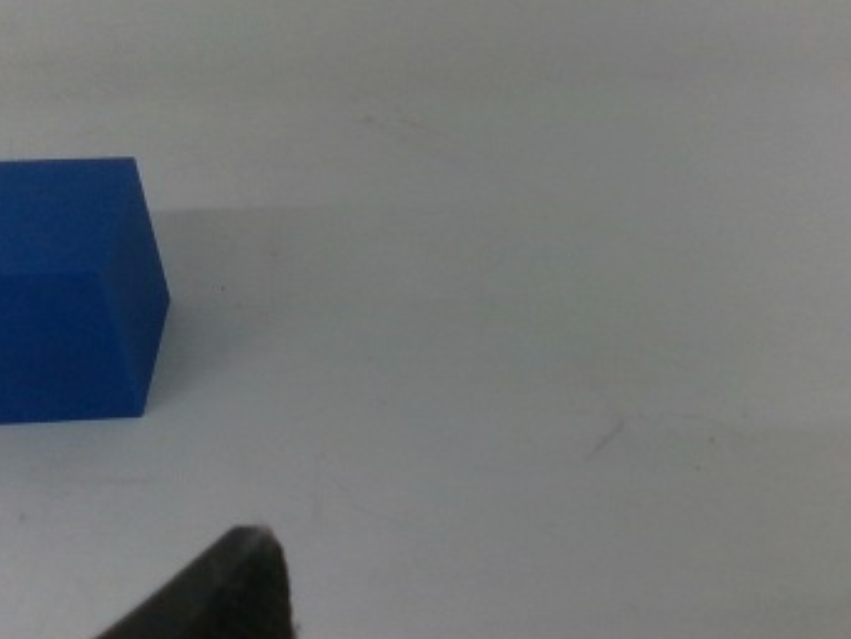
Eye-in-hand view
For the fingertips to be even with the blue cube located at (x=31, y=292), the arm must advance 0.16 metres.
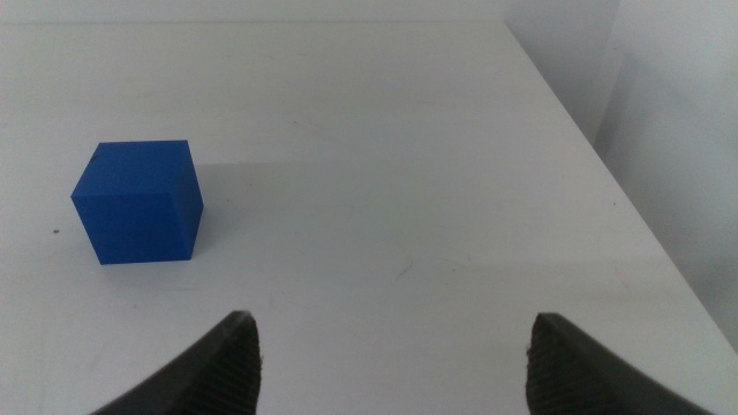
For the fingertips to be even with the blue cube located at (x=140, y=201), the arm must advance 0.16 metres.
